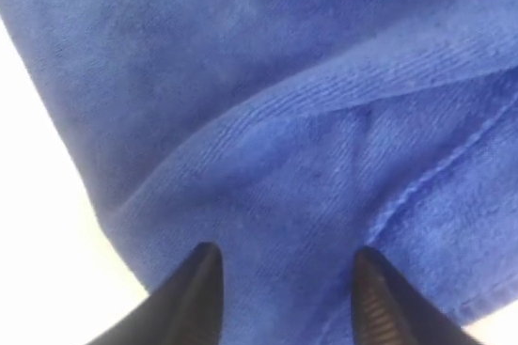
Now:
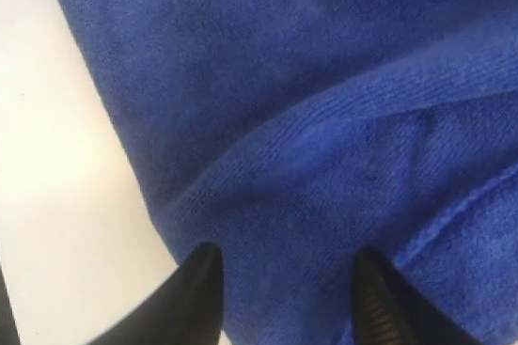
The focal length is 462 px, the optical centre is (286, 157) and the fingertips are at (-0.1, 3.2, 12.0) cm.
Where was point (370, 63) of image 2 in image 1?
[307, 62]
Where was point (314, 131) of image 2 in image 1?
[256, 130]
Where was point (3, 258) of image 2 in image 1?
out of view
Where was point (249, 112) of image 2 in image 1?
[193, 113]
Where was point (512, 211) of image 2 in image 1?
[450, 200]
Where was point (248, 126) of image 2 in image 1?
[192, 127]
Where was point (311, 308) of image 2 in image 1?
[263, 307]
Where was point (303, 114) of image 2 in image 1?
[243, 114]
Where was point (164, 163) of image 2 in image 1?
[109, 167]
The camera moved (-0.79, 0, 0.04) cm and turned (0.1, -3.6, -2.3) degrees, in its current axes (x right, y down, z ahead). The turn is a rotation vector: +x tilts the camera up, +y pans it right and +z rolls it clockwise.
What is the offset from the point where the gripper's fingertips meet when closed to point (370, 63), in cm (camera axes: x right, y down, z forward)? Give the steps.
Match in image 1: (307, 62)
Lens distortion: small
Without the rotation = (307, 62) rotated by (-0.1, 3.6, 2.3) degrees = (340, 64)
Shift in x = 340 - 370 = -30 px
Pixels from centre = 340 - 286 = 54 px
Depth = (focal length · move right - pixels from centre · move ahead) / shift = (462 · (-0.79) - 54 · 0.04) / (-30) = (-364.98 - 2.16) / (-30) = -367.14 / (-30) = 12.2 cm
Right of the camera = (x - centre x) · depth / focal length = (370 - 286) · 12.2 / 462 = 2.2 cm
Down from the camera = (y - centre y) · depth / focal length = (63 - 157) · 12.2 / 462 = -2.5 cm
From the fingertips = (right, down, depth) - fingertips = (2.2, -2.5, 12.2) - (-0.1, 3.2, 12.0) = (2.3, -5.7, 0.2) cm
Between the fingers? no
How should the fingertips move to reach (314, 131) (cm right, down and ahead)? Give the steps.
Match in image 1: (256, 130)
Lens distortion: small
Without the rotation = (256, 130) rotated by (-0.1, 3.6, 2.3) degrees = (286, 130)
Shift in x = 286 - 314 = -28 px
Pixels from centre = 286 - 286 = 0 px
Depth = (focal length · move right - pixels from centre · move ahead) / shift = (462 · (-0.79) - 0 · 0.04) / (-28) = (-364.98 - 0) / (-28) = -364.98 / (-28) = 13.0 cm
Right of the camera = (x - centre x) · depth / focal length = (314 - 286) · 13.0 / 462 = 0.8 cm
Down from the camera = (y - centre y) · depth / focal length = (131 - 157) · 13.0 / 462 = -0.7 cm
From the fingertips = (right, down, depth) - fingertips = (0.8, -0.7, 13.0) - (-0.1, 3.2, 12.0) = (0.9, -3.9, 1.0) cm
Between the fingers? no
